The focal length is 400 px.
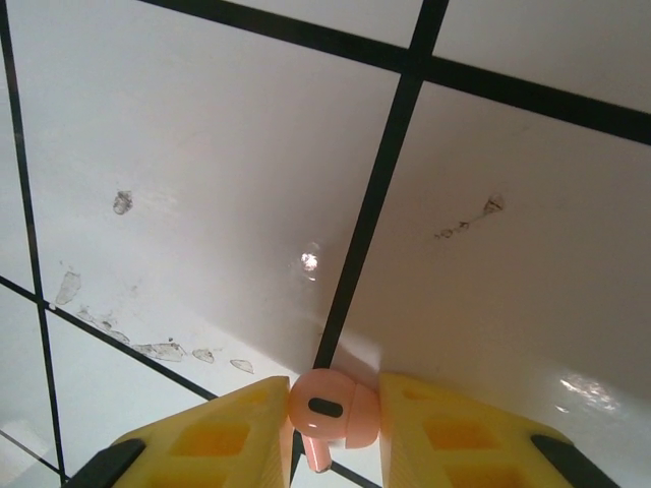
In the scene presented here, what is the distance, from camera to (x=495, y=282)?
7.3cm

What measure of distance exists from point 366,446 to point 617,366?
0.05m

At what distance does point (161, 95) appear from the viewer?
0.282 ft

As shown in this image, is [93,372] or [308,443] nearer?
[308,443]

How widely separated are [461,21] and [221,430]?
7.8 cm

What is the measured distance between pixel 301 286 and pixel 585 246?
55mm

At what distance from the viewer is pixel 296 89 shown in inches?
2.92

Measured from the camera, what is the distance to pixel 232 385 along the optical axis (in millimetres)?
112

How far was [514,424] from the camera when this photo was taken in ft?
0.21

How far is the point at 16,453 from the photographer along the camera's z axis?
0.20 meters

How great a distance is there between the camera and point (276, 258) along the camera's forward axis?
0.296ft

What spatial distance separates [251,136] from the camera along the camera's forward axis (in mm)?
81

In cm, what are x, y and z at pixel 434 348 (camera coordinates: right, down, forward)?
(2.3, 2.1, 8.3)

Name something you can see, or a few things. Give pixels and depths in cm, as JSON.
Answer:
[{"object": "small pink earbud", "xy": [332, 407], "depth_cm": 8.9}, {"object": "white tiled table", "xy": [203, 153], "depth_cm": 8.7}]

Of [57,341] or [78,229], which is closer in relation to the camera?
[78,229]

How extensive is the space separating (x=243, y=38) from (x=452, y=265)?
0.06 meters

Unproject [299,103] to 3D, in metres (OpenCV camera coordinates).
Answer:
(-0.005, -0.027, 0.075)

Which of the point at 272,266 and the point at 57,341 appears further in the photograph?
the point at 57,341
